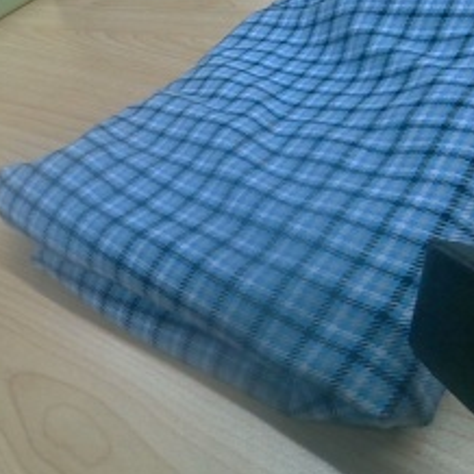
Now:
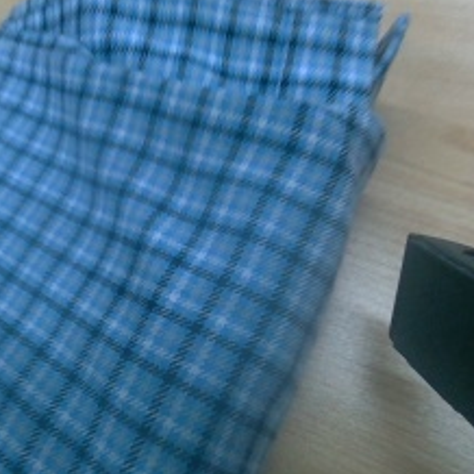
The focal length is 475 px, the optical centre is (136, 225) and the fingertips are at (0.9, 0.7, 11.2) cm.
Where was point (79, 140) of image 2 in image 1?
[347, 39]
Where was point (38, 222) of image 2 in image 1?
[312, 85]
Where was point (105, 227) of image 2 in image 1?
[373, 76]
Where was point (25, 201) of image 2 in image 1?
[299, 78]
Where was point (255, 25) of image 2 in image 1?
out of view
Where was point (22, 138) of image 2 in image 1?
[290, 53]
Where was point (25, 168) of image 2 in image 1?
[296, 65]
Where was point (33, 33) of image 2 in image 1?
[298, 3]
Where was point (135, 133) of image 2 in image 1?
[396, 28]
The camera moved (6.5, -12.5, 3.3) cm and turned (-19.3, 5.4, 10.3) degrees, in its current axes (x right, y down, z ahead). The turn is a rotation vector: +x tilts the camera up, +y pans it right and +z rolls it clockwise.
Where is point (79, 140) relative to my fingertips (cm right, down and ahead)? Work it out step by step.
Match in image 1: (347, 39)
Lens distortion: small
Corrected for the turn = (347, 39) rotated by (19.3, -5.4, -10.3) degrees = (279, -212)
Shift in y = -212 - 140 = -352 px
Pixels from centre = -212 - 225 = -437 px
Depth = (focal length * move down - pixels from centre * move ahead) / shift = (475 * (-12.5) - (-437) * 3.3) / (-352) = (-5937.5 - (-1442.1)) / (-352) = -4495.4 / (-352) = 12.8 cm
Right of the camera = (x - centre x) * depth / focal length = (79 - 136) * 12.8 / 475 = -1.5 cm
Down from the camera = (y - centre y) * depth / focal length = (140 - 225) * 12.8 / 475 = -2.3 cm
Offset = (right, down, depth) - fingertips = (-1.5, -2.3, 12.8) - (0.9, 0.7, 11.2) = (-2.4, -3.0, 1.6) cm
Between the fingers? no
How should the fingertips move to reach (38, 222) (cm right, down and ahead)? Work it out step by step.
Match in image 1: (312, 85)
Lens distortion: small
Corrected for the turn = (312, 85) rotated by (19.3, -5.4, -10.3) degrees = (243, -140)
Shift in y = -140 - 222 = -362 px
Pixels from centre = -140 - 225 = -365 px
Depth = (focal length * move down - pixels from centre * move ahead) / shift = (475 * (-12.5) - (-365) * 3.3) / (-362) = (-5937.5 - (-1204.5)) / (-362) = -4733 / (-362) = 13.1 cm
Right of the camera = (x - centre x) * depth / focal length = (38 - 136) * 13.1 / 475 = -2.7 cm
Down from the camera = (y - centre y) * depth / focal length = (222 - 225) * 13.1 / 475 = -0.1 cm
Offset = (right, down, depth) - fingertips = (-2.7, -0.1, 13.1) - (0.9, 0.7, 11.2) = (-3.6, -0.8, 1.9) cm
Between the fingers? no
